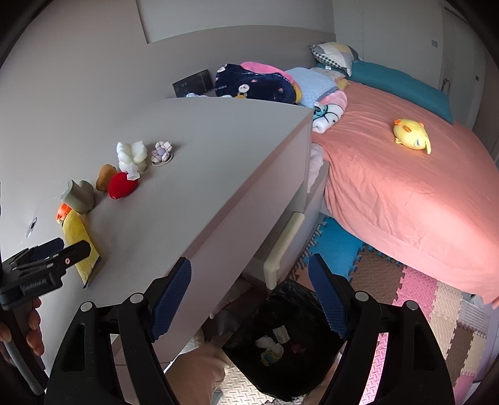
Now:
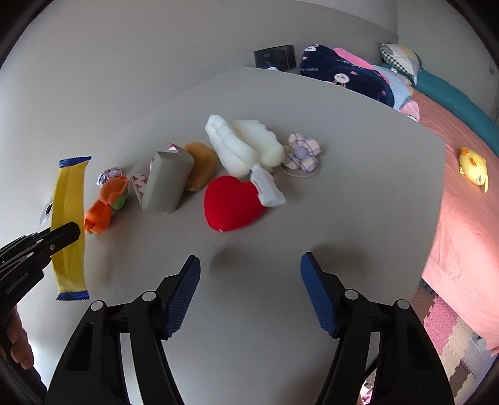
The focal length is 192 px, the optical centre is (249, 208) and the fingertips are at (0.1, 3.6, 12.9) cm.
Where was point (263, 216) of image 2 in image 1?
[135, 188]
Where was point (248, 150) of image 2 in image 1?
[126, 157]
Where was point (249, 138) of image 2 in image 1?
[131, 150]
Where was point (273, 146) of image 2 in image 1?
[139, 152]
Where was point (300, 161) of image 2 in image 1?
[160, 156]
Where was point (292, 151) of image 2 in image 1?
[156, 152]
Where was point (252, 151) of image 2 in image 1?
[128, 157]
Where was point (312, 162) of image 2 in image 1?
[165, 155]
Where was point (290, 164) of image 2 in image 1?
[154, 159]
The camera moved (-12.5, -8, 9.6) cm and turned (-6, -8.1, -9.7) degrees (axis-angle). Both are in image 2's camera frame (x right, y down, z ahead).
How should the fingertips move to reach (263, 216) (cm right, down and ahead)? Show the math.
Match in image 1: (135, 188)
Lens distortion: too large to triangulate
Depth ≈ 14.9 cm
Right of the camera = (x − centre x) × depth / focal length = (263 − 249) × 14.9 / 192 = 1.1 cm
Down from the camera = (y − centre y) × depth / focal length = (216 − 208) × 14.9 / 192 = 0.6 cm
Offset = (right, down, depth) − fingertips = (1.1, 0.6, 14.9) − (0.1, 3.6, 12.9) = (1.0, -3.0, 2.0) cm
Is that point where the fingertips would close? no
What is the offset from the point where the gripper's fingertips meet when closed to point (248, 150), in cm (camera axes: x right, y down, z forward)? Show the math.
Match in image 1: (126, 157)
Lens distortion: too large to triangulate
Depth ≈ 13.8 cm
Right of the camera = (x − centre x) × depth / focal length = (248 − 249) × 13.8 / 192 = -0.1 cm
Down from the camera = (y − centre y) × depth / focal length = (150 − 208) × 13.8 / 192 = -4.2 cm
Offset = (right, down, depth) − fingertips = (-0.1, -4.2, 13.8) − (0.1, 3.6, 12.9) = (-0.2, -7.8, 0.9) cm
Is that point where the fingertips would close? no
